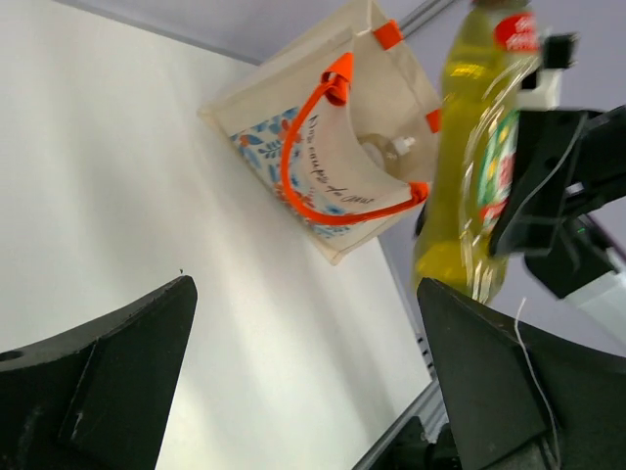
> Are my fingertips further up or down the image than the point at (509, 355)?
up
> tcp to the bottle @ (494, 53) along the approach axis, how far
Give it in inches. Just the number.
5.2
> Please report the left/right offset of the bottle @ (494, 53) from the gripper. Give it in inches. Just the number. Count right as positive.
+3.9
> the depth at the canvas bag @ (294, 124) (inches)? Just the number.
17.3
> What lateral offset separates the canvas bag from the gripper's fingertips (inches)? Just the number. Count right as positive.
-0.9
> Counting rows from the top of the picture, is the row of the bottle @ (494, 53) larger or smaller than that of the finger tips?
smaller
